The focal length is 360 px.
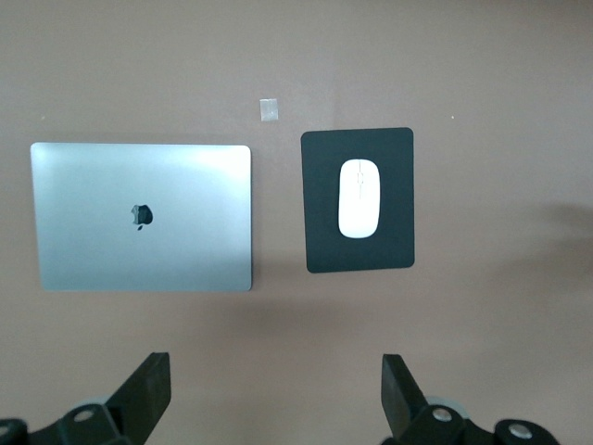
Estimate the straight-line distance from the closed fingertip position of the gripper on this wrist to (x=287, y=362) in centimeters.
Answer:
42.1

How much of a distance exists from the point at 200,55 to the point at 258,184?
19.5 cm

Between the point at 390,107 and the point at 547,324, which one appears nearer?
the point at 390,107

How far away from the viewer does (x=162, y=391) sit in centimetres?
14.5

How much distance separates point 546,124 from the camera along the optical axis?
0.527 meters

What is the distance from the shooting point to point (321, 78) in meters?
0.506

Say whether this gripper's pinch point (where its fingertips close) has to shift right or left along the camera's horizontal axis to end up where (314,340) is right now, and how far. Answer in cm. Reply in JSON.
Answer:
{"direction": "right", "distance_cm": 3.4}

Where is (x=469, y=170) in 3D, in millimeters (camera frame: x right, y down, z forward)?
(253, -84, 531)

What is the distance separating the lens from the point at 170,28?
0.489 m

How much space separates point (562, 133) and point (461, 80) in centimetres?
17.4

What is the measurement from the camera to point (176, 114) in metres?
0.504

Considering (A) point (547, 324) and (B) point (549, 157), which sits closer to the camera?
(B) point (549, 157)

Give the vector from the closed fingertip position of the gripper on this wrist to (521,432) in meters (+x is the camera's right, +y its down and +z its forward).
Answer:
(0.068, -0.009, -0.072)

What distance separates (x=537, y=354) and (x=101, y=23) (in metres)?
0.818

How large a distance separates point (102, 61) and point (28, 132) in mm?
145

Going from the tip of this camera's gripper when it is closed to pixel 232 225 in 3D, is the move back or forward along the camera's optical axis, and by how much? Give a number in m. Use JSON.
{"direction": "forward", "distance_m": 0.353}

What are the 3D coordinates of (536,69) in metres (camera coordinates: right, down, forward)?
(0.343, -0.228, 0.516)

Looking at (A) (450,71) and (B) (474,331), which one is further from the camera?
(B) (474,331)

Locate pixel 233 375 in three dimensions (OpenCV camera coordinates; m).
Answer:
(-0.103, 0.233, 0.557)

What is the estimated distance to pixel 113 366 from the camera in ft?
1.796

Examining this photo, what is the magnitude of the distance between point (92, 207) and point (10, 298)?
190 mm

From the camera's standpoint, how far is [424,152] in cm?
52.5

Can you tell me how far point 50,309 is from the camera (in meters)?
0.532

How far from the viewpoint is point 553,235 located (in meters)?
0.549

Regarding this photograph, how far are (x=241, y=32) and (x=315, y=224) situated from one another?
288mm
